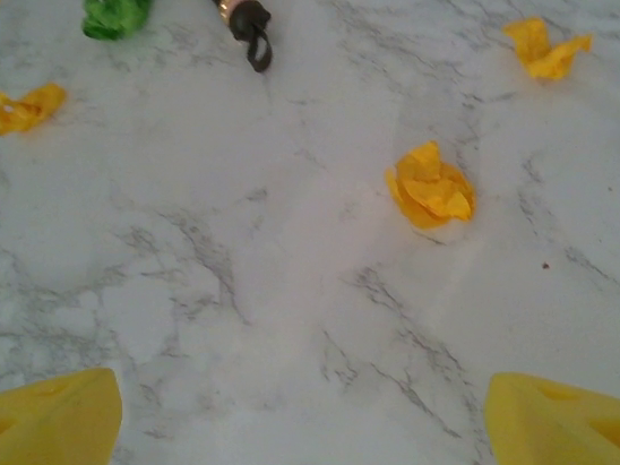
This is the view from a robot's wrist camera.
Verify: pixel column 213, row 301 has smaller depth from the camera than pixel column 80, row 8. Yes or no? yes
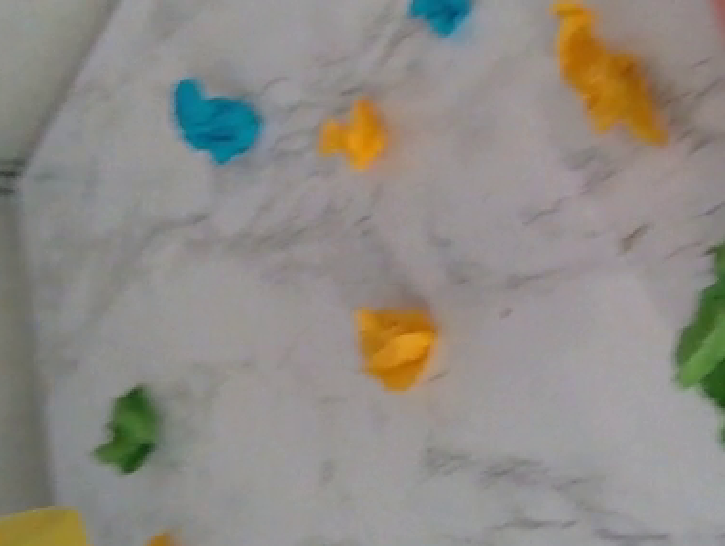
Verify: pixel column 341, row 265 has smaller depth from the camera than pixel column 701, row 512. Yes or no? no
